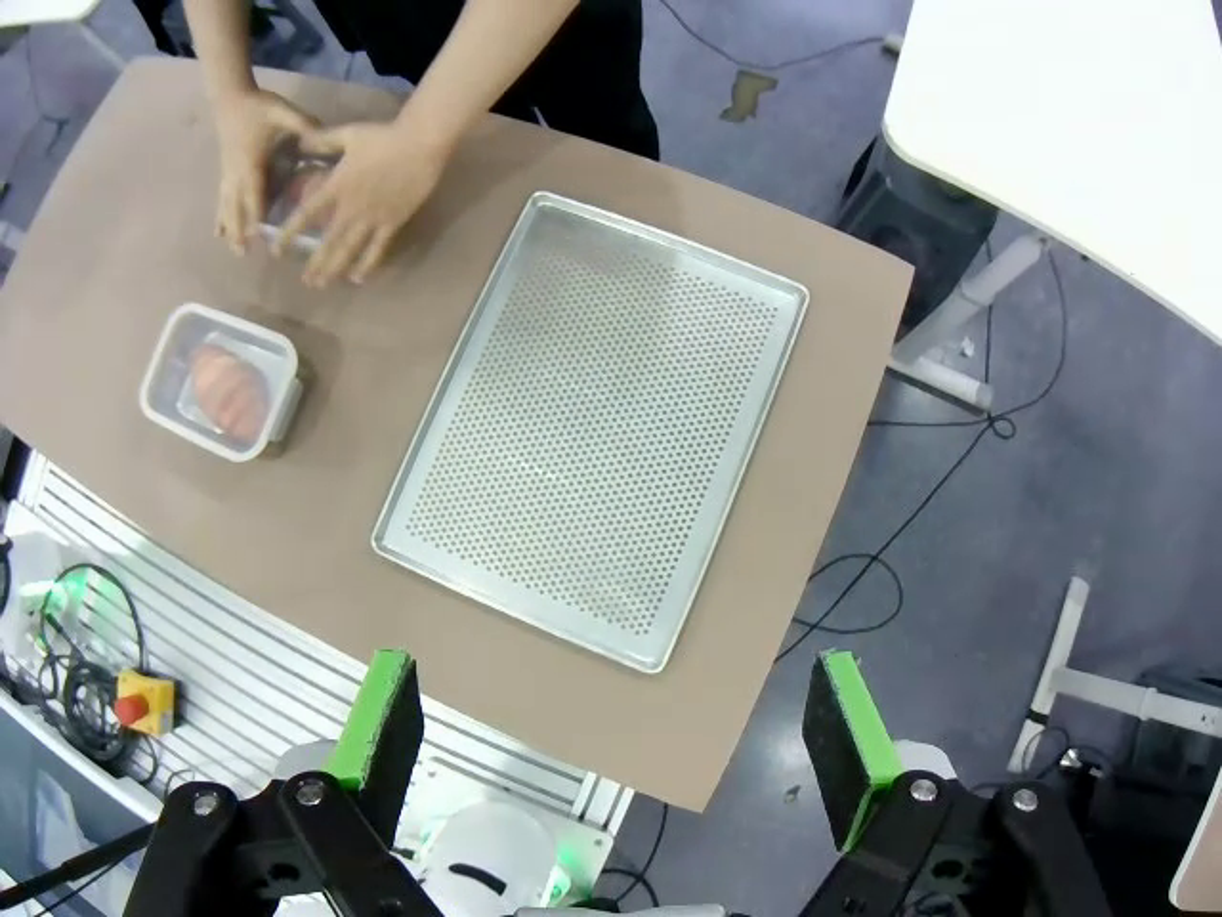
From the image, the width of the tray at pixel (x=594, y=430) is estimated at 0.31 meters.
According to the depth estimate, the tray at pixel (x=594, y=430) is 0.66 meters from the camera.
